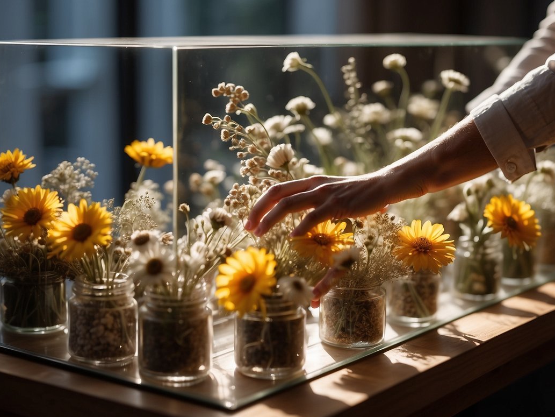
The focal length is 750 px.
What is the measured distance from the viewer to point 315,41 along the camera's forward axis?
4.32ft

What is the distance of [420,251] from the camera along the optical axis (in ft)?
3.33

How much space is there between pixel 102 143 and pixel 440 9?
2.00m

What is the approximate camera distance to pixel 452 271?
139cm

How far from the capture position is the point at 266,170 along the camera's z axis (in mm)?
1095

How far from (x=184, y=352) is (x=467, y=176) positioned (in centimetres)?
46

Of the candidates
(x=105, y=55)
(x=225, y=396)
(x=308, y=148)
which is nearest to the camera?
(x=225, y=396)

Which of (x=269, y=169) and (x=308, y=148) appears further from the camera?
(x=308, y=148)

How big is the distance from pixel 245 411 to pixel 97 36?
1.84 metres

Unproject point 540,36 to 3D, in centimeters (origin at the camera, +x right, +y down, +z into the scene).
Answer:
(52, -34, 146)

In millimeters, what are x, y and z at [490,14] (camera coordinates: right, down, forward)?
(829, -756, 2903)

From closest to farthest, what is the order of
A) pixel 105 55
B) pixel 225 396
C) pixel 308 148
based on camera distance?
pixel 225 396 < pixel 105 55 < pixel 308 148

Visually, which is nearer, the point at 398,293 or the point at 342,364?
the point at 342,364

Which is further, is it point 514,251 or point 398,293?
point 514,251

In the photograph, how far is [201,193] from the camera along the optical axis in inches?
46.9

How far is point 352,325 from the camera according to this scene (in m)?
1.05

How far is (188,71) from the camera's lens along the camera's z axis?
3.13 feet

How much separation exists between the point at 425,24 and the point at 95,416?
247 cm

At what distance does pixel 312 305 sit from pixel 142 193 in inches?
13.1

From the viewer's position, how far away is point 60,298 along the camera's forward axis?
1103mm

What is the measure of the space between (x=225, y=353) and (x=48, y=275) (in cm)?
28

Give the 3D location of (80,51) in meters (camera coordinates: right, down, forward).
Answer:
(-0.29, -0.23, 1.09)

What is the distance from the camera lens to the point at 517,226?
3.82ft
